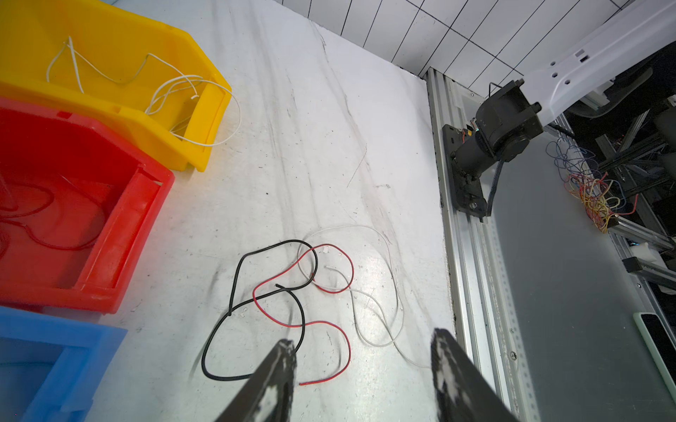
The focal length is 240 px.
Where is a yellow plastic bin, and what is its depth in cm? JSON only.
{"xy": [113, 37], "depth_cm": 22.9}
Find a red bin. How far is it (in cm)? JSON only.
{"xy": [83, 189], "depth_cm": 21.2}
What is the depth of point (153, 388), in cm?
18.0
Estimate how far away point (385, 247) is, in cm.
31.8
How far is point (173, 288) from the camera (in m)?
0.210
